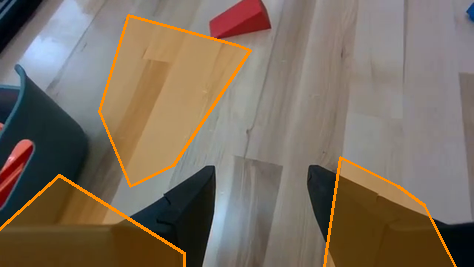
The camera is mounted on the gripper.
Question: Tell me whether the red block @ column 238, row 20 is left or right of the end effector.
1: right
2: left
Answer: 2

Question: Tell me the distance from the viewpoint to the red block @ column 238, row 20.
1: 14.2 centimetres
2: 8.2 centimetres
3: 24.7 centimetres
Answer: 3

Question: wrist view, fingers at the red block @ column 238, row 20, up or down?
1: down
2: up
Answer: 2

